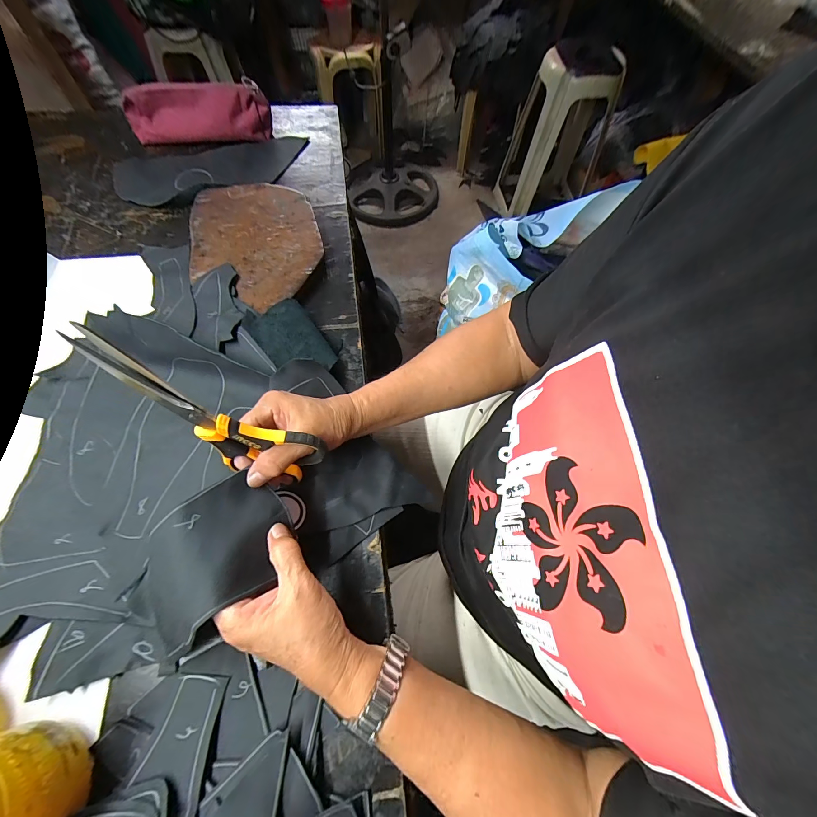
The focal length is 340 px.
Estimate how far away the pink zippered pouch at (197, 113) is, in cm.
60.5
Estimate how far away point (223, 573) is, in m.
0.246
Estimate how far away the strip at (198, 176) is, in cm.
58.7
